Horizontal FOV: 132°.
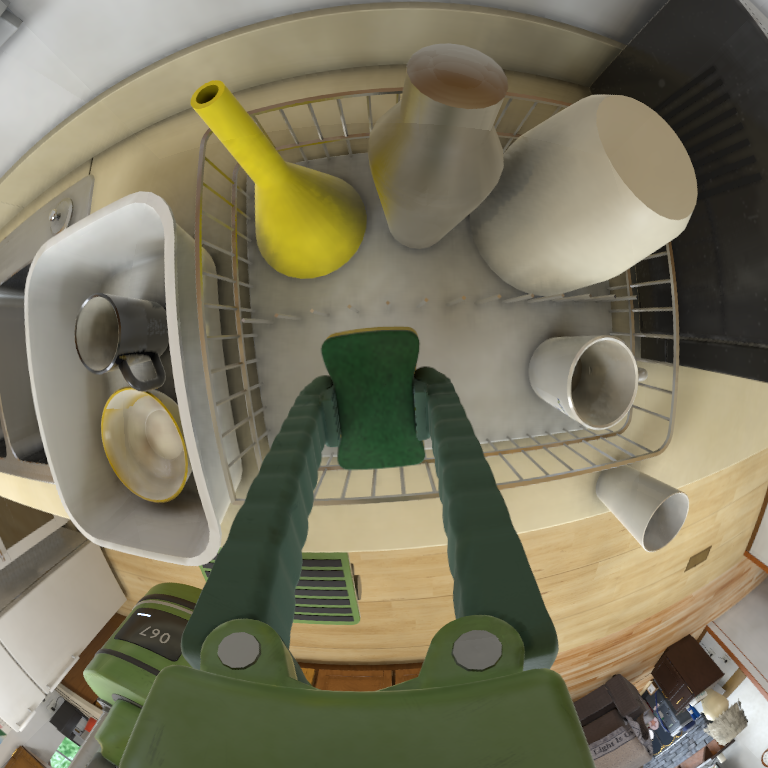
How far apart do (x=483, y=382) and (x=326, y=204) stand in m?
0.230

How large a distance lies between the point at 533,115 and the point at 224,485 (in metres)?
0.557

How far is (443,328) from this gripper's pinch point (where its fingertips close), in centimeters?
13.4

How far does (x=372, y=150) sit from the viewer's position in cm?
16.0

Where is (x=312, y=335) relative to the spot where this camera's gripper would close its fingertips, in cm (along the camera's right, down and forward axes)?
(-6.8, -6.2, 9.8)

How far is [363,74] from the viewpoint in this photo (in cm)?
28.5

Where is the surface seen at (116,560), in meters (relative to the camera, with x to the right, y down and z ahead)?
(-1.798, 1.186, 1.497)

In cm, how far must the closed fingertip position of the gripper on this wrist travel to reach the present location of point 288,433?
8.8

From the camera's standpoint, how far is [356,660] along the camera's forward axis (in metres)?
1.564

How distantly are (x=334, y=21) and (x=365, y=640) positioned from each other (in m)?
2.291

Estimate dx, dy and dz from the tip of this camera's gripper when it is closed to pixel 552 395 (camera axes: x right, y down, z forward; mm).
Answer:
(159, -2, 43)

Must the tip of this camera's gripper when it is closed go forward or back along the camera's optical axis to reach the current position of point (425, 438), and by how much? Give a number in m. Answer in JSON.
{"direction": "back", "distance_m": 0.030}

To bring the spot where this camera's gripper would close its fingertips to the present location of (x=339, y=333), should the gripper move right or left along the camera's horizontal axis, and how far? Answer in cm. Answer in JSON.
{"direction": "left", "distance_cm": 2.5}

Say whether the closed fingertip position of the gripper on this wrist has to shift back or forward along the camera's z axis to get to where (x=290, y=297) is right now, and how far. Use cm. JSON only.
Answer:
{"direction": "forward", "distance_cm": 9.2}

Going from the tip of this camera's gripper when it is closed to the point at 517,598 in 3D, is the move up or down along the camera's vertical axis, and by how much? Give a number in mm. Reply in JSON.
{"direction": "down", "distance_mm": 35}

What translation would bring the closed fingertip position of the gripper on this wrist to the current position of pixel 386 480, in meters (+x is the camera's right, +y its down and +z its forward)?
(0.008, 0.097, 0.131)

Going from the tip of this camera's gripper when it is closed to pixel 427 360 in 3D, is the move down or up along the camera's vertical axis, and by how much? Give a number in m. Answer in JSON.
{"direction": "up", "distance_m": 0.036}

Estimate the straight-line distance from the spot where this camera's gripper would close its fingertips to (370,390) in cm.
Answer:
2.0

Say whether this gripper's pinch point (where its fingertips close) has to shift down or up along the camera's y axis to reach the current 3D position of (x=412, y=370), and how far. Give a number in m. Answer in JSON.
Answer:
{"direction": "up", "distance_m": 0.021}

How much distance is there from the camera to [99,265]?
0.292 m
